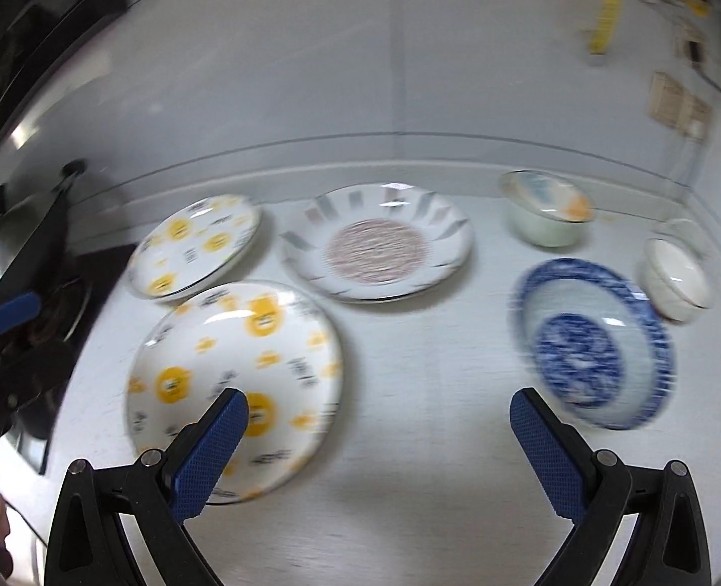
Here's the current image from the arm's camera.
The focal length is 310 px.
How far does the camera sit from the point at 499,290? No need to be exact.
0.28 m
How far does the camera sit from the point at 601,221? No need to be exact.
0.35 m
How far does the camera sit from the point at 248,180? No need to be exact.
0.42 m
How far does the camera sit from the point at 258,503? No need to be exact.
0.16 m
